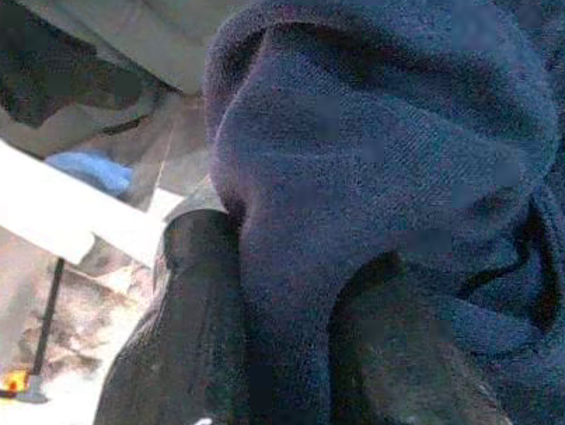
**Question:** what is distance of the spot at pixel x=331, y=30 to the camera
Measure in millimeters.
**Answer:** Around 73 millimeters.

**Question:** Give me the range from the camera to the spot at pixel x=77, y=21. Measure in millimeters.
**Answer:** Somewhere near 1064 millimeters.

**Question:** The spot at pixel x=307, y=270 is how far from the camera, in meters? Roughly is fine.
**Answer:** Maybe 0.07 meters.

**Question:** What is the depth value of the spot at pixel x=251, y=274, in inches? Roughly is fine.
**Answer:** The camera is 3 inches from the spot at pixel x=251, y=274.

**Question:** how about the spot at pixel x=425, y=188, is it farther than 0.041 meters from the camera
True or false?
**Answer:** true

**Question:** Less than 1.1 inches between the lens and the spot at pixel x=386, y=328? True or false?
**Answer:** false

